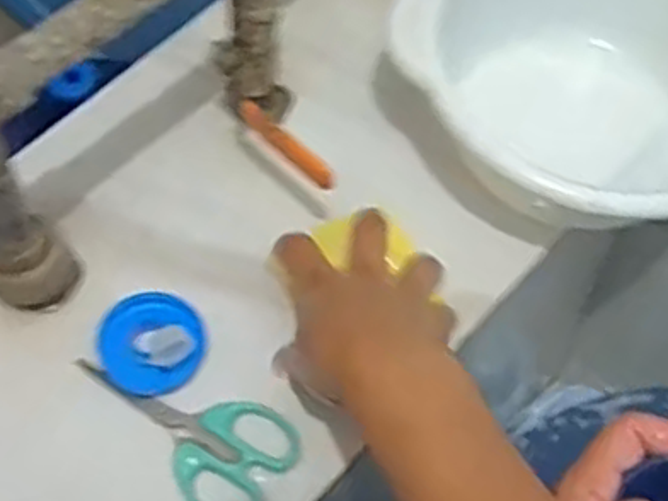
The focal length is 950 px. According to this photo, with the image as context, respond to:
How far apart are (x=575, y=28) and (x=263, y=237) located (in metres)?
0.220

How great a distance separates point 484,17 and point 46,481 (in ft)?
1.158

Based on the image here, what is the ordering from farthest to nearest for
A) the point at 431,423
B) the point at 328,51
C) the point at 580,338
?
the point at 580,338 → the point at 328,51 → the point at 431,423

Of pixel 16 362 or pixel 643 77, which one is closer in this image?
pixel 16 362

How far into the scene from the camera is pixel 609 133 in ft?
1.914

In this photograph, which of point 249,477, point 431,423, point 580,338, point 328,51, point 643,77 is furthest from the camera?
point 580,338

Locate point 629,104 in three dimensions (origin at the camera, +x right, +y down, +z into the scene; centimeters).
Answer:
(17.7, -8.7, 57.4)

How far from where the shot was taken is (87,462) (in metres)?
0.482

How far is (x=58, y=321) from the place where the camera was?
1.691 feet

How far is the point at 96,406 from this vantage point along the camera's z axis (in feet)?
1.614

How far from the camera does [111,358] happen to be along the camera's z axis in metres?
0.494

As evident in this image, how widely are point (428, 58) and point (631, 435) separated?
0.773ft

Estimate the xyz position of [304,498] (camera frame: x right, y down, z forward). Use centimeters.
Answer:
(-1.5, 12.4, 47.6)

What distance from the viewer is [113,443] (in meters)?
0.485

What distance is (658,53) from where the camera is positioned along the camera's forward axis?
556mm

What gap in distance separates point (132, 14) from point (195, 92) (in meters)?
0.169

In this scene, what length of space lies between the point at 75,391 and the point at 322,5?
32.5cm

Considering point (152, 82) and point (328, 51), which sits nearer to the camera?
point (152, 82)

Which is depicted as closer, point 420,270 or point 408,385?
point 408,385

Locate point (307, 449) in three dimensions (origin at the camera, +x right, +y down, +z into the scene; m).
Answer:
(-0.014, 0.102, 0.488)

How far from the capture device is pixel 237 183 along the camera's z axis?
562 mm

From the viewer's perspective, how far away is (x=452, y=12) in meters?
0.555

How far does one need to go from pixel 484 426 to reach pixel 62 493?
9.37 inches
